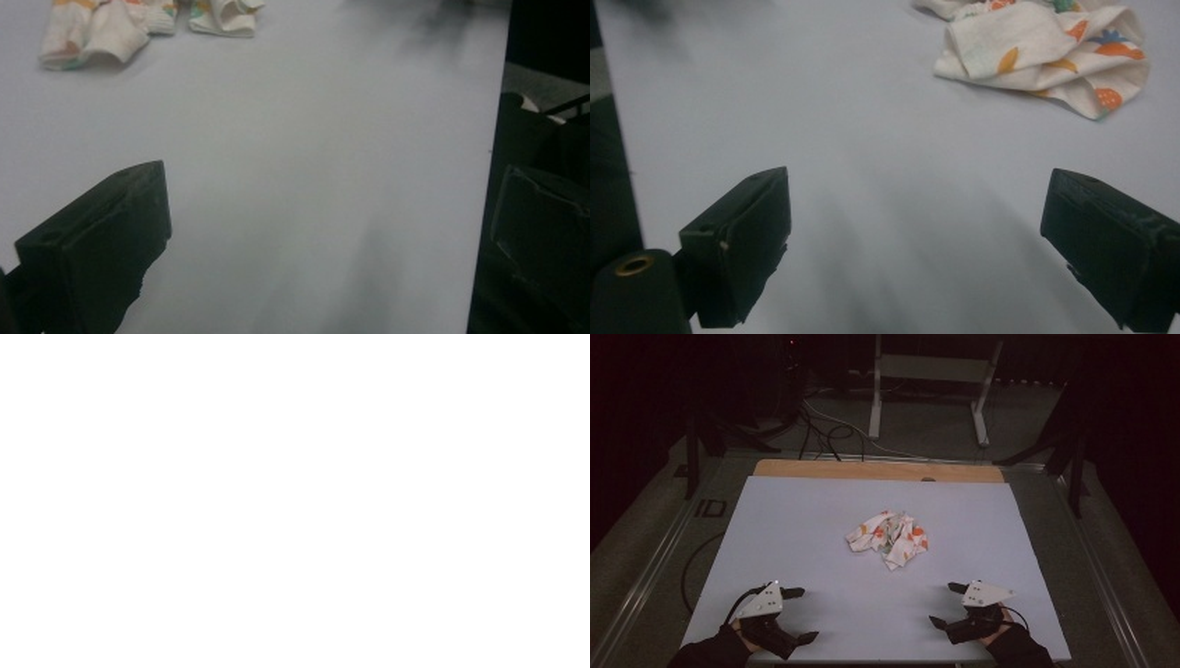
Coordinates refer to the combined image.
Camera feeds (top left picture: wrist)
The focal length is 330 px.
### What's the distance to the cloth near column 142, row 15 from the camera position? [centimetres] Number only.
25.2

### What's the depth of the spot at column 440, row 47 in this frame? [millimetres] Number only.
291

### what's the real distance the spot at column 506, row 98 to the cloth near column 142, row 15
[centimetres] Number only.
33.5

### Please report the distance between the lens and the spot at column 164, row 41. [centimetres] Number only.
25.6

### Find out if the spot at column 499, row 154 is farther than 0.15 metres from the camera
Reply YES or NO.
YES

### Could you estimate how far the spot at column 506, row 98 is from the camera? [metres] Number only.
0.315

